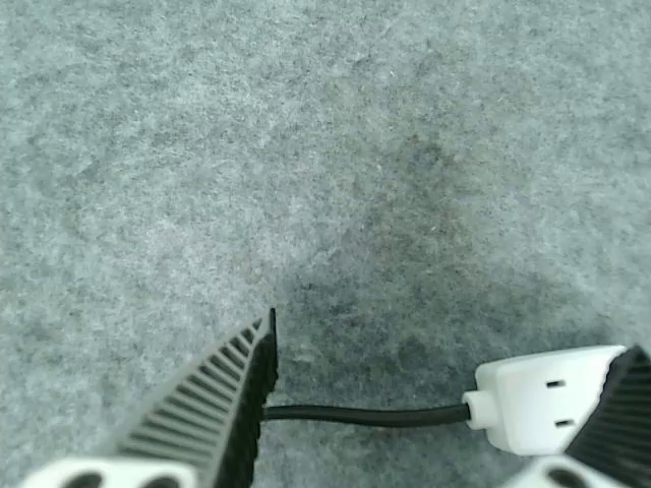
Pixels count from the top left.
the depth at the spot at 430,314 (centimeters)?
16.7 cm

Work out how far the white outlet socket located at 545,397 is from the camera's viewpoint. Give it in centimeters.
14.6 cm

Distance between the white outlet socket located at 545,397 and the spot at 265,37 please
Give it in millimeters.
168 mm

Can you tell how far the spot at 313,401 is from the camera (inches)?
6.1 in

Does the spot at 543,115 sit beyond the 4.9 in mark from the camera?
Yes

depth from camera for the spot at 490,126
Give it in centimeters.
19.0 cm

